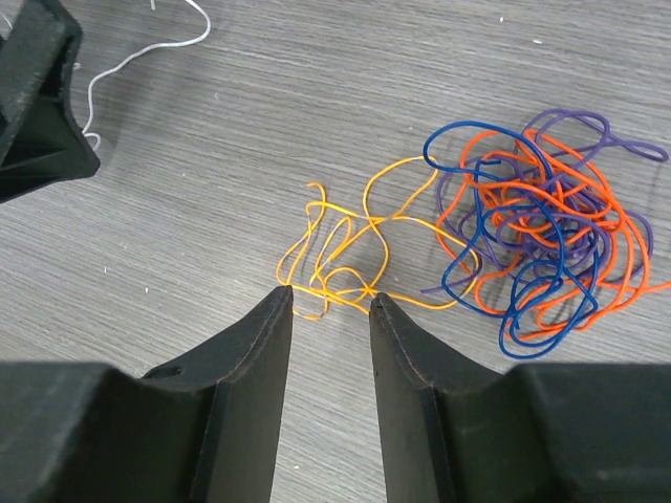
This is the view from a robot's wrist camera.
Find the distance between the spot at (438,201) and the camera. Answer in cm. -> About 21.3 cm from the camera.
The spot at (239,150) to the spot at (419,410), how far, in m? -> My estimate is 0.215 m.
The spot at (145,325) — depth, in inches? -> I'd say 10.4 in.
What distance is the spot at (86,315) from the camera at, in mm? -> The spot at (86,315) sits about 276 mm away.
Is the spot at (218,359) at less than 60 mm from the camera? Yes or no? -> no
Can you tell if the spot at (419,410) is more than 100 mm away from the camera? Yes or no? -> no
